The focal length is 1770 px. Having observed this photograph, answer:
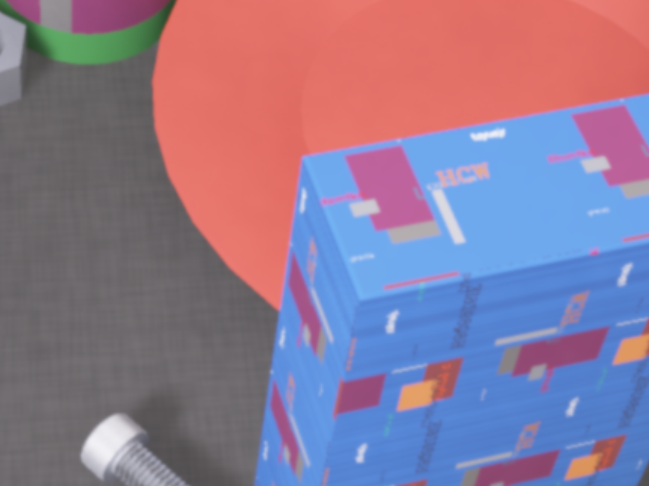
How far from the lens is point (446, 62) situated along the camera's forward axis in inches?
24.63

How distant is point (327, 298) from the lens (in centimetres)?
38.2

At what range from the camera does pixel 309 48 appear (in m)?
0.62

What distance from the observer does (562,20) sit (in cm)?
64.4

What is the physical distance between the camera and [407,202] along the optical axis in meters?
0.37

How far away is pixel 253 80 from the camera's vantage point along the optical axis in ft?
1.98

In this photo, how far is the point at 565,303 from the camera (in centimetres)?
38.4

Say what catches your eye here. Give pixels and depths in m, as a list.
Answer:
- box (488, 345): 0.389 m

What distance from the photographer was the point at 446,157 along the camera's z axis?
0.38 metres
